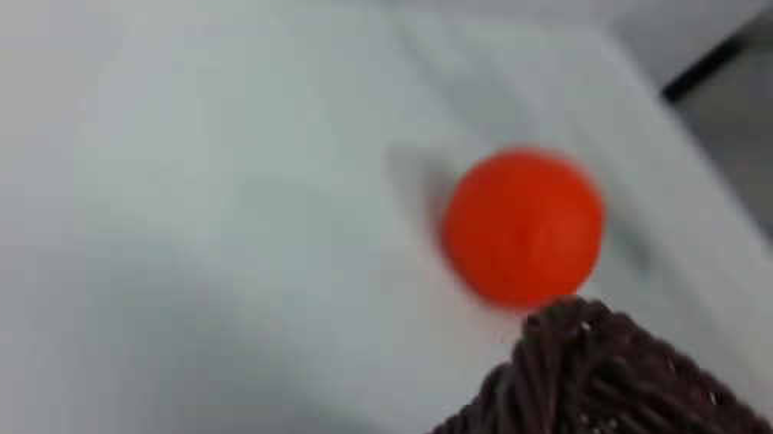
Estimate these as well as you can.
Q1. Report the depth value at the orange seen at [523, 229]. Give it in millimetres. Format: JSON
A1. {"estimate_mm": 453}

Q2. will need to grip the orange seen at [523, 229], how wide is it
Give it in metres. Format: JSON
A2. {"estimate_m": 0.077}

